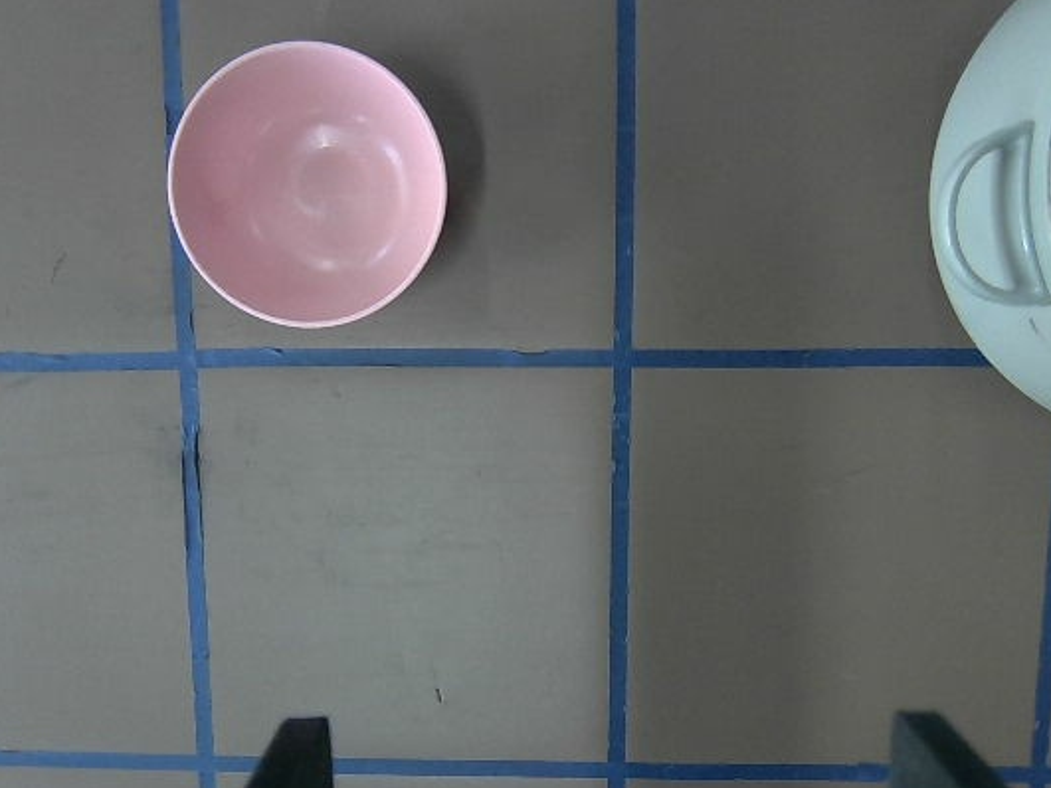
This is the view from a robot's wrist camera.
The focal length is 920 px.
Width of the pink bowl located at x=305, y=165 please. Answer in metres. Best guess: 0.133m.
From this vantage point, how far off is the pink bowl located at x=305, y=165? Answer in metres. 0.481m, roughly.
